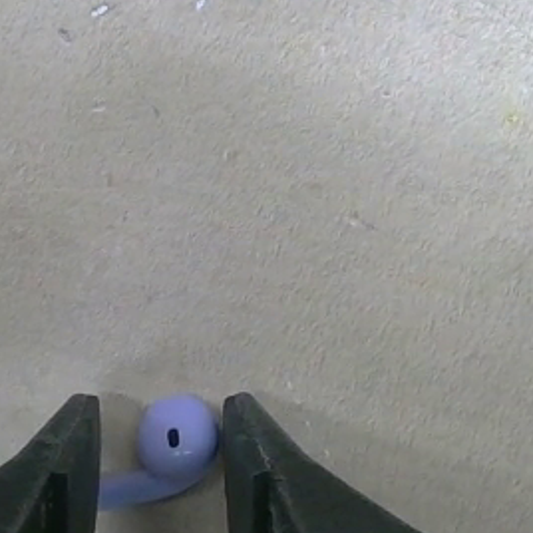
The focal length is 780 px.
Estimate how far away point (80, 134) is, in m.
0.15
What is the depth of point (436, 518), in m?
0.15
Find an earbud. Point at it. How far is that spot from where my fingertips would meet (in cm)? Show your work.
Where the fingertips would meet: at (162, 413), depth ≈ 15.0 cm
Earbud: at (179, 424), depth ≈ 14.9 cm
Ahead = object depth - fingertip depth = 14.9 - 15.0 = -0.1 cm
Right of the fingertips ≈ 0.3 cm
Down from the fingertips ≈ 0.2 cm
Straight-line distance = √(ahead² + right² + down²) = √((-0.1)² + 0.3² + 0.2²) = 0.4 cm
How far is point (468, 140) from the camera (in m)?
0.15
